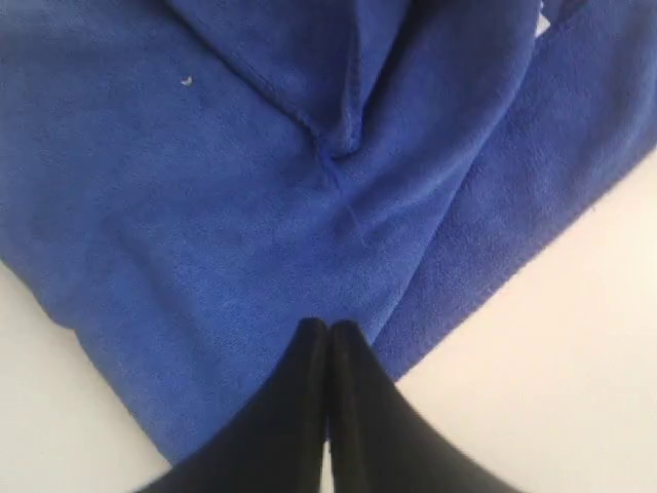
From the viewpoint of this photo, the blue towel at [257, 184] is 24.7 cm away.
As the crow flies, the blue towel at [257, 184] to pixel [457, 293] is 11.0 cm.
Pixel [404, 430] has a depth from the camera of 7.4 cm.
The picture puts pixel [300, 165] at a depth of 24.1 cm.
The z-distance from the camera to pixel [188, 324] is 24.9 cm.
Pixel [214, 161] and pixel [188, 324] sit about 8.1 cm from each other.
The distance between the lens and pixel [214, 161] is 24.9 cm.
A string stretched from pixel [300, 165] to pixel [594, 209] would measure 14.4 cm.
